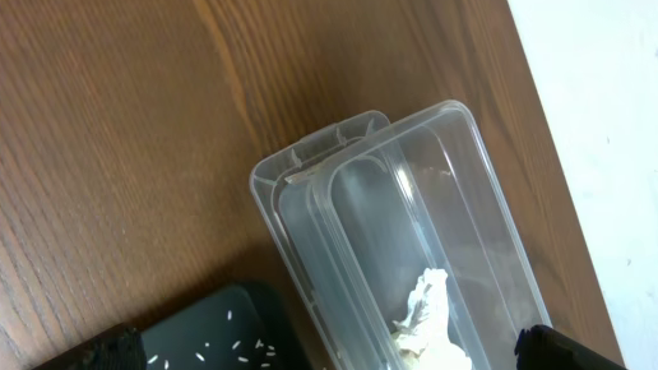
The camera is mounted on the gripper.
* **3D distance between point (426, 272) and point (21, 91):** 13.1 inches
* **depth at point (580, 78):** 17.9 inches
* **point (520, 8) depth:** 18.9 inches
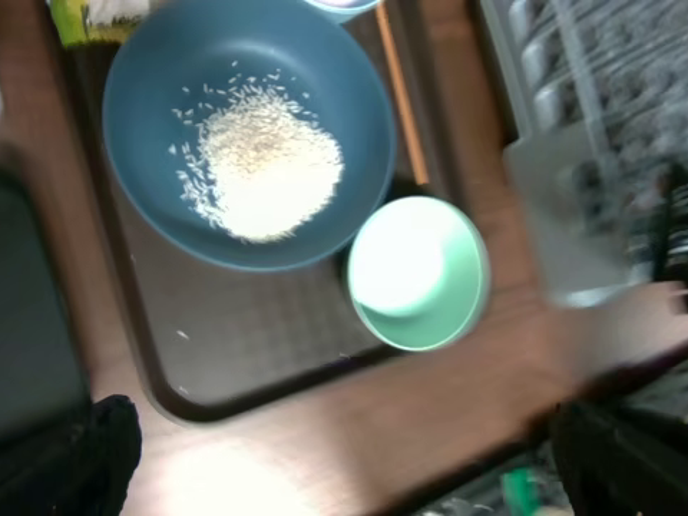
* **3D distance between point (82, 141) and point (63, 480):** 12.4 inches
* **depth at point (144, 214):** 12.4 inches
* **point (363, 166) depth:** 14.9 inches
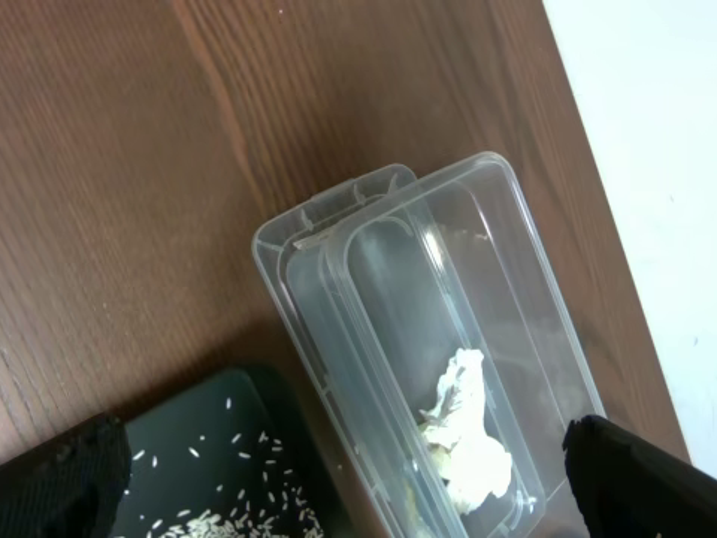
* **3D distance between point (272, 257) and point (368, 461):** 6.2 inches
* **depth at point (191, 378):** 11.6 inches
* **point (226, 277) depth:** 12.2 inches
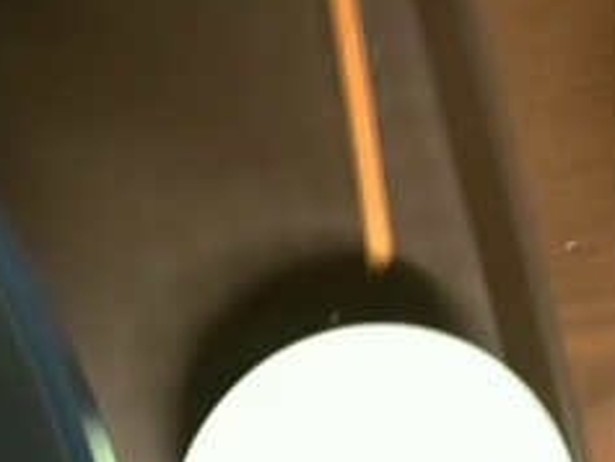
* **3D distance between point (255, 68) and point (522, 201):** 4.1 inches
* **depth at point (128, 302):** 11.0 inches
* **point (611, 123) depth:** 12.8 inches
